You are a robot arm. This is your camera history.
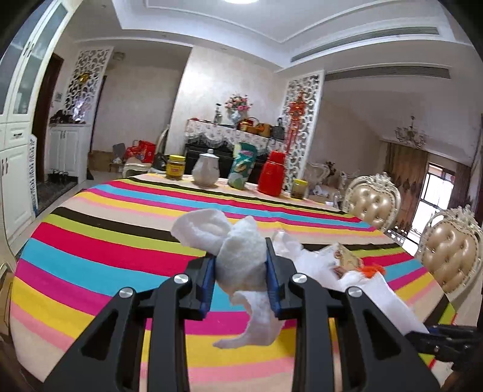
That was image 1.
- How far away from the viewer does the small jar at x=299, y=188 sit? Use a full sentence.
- The distance from the camera to the small jar at x=299, y=188 is 103.5 cm.
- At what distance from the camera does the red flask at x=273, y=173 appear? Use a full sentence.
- Seen from the camera, the red flask at x=273, y=173 lies at a depth of 96.5 cm.
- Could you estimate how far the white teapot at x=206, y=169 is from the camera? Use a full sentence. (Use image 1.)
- The distance from the camera to the white teapot at x=206, y=169 is 80.9 cm.
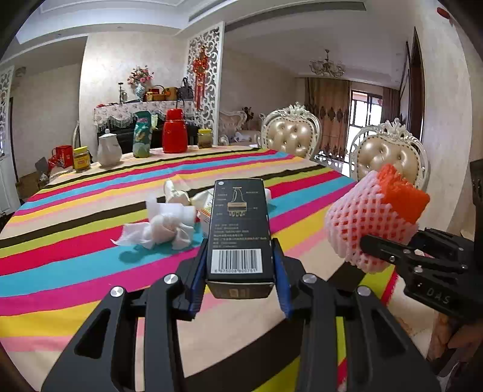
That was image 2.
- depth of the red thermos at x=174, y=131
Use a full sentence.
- The distance between the lens and the red thermos at x=174, y=131 is 86.2 cm.
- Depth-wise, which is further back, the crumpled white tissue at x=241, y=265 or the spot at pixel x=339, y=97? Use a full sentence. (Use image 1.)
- Of the two, the crumpled white tissue at x=241, y=265 and the spot at pixel x=339, y=97, the farther is the spot at pixel x=339, y=97.
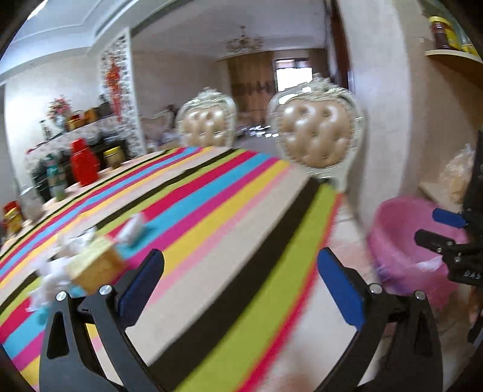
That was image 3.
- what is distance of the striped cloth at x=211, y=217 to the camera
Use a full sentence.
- Measured from the camera, the striped cloth at x=211, y=217 is 34.8 cm away.
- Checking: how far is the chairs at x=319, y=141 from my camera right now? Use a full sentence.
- Relative to the camera, the chairs at x=319, y=141 sits at a depth of 87.8 cm.
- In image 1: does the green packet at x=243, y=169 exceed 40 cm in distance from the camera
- yes
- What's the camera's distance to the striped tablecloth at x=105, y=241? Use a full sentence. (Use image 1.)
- From where the picture was taken, the striped tablecloth at x=105, y=241 is about 28.0 cm away.
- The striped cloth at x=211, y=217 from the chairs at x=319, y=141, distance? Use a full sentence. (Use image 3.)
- A straight line from the striped cloth at x=211, y=217 to the chairs at x=319, y=141 would be 77.8 cm long.
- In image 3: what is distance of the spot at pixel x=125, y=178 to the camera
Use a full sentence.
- The z-distance from the camera to the spot at pixel x=125, y=178 is 64.4 cm.
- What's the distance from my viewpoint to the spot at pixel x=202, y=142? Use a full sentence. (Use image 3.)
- The spot at pixel x=202, y=142 is at a depth of 132.1 cm.
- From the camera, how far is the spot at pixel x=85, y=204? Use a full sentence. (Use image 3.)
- The distance from the camera to the spot at pixel x=85, y=204 is 47.9 cm.
